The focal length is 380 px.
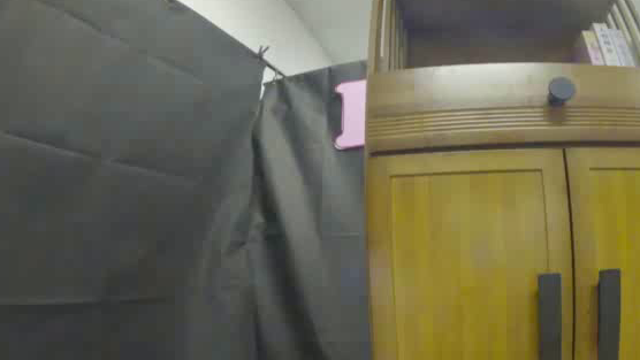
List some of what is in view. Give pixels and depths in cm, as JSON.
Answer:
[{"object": "shoe cabinet", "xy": [548, 268], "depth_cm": 37.9}]

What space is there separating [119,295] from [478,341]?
34.05 inches

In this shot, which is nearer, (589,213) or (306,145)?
(589,213)

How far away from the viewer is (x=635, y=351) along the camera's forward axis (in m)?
0.280

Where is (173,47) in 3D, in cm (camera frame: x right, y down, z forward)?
(-52.6, -50.6, 111.3)

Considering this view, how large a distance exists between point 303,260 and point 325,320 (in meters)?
0.231

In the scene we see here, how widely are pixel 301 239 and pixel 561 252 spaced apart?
904mm

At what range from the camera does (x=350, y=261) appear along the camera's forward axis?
1.130m

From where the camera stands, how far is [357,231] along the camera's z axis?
1146mm

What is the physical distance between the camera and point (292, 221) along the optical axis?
1.220m

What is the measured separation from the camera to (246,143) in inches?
55.13

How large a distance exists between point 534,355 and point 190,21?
57.20 inches

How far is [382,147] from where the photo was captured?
19.81 inches

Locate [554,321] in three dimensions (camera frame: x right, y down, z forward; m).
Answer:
(0.275, 0.194, 0.346)

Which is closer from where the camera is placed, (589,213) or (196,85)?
(589,213)

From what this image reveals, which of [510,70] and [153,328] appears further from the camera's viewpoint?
[153,328]

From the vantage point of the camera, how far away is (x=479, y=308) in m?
0.403

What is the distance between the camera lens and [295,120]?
4.347 ft
